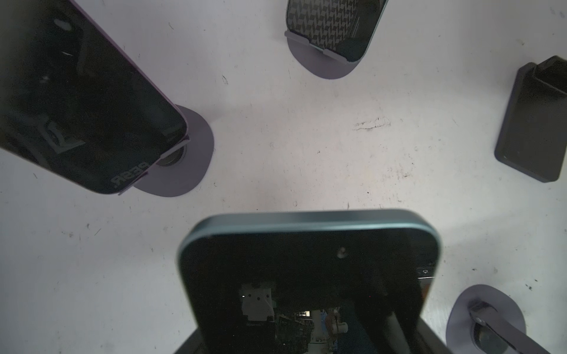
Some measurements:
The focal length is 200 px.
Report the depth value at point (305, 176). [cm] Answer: ~20.4cm
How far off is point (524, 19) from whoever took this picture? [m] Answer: ~0.242m
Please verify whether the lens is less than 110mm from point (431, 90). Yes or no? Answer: No
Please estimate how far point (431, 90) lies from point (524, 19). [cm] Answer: ~15.6cm
